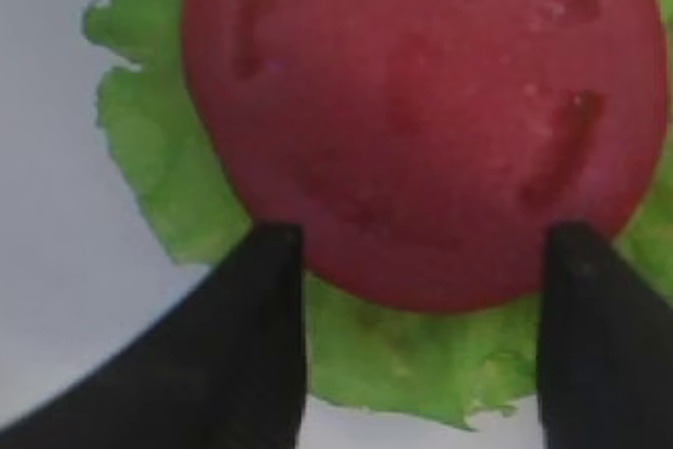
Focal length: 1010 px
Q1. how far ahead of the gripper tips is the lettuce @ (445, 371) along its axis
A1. About 5.3 centimeters

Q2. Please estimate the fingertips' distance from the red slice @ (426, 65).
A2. About 6.0 centimeters

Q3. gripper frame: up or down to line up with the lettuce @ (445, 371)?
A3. Down

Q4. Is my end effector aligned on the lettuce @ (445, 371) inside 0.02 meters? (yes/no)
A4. No

